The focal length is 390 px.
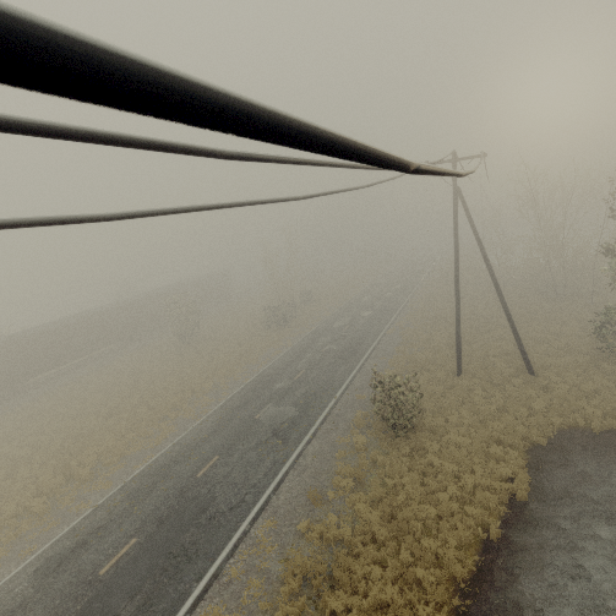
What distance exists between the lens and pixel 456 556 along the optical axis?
452 inches

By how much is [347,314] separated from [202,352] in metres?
15.0

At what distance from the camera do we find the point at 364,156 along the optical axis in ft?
4.14

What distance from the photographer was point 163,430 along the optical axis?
2257 cm

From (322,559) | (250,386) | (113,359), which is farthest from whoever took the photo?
(113,359)

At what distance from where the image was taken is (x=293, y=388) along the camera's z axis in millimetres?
24661

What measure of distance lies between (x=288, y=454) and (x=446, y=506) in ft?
23.5

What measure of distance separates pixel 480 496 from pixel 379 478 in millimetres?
3763

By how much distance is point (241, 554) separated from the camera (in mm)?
12964

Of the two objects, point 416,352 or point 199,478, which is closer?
point 199,478

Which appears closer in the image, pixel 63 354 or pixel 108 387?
pixel 108 387

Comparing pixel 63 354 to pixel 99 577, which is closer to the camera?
pixel 99 577

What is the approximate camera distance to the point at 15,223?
2.62m

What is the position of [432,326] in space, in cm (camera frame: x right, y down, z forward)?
(1022, 152, 3288)

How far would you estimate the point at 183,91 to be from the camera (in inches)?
19.8

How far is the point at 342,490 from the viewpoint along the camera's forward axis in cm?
1520

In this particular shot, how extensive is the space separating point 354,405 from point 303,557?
10206 millimetres

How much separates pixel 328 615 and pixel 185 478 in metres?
8.90

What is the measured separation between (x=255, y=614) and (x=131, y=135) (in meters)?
13.0

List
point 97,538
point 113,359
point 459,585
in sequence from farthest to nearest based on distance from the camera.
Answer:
point 113,359 → point 97,538 → point 459,585
